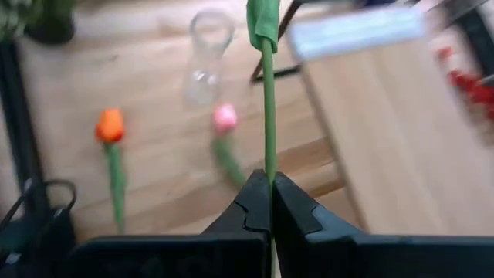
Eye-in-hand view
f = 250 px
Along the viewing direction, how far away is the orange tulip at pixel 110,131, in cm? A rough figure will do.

33

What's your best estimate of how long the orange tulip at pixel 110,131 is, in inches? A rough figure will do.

2

